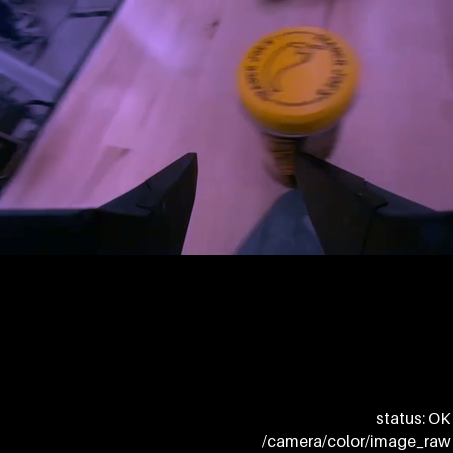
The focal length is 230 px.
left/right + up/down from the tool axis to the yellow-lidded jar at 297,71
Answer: Shift it 1.6 centimetres to the right and 4.5 centimetres up.
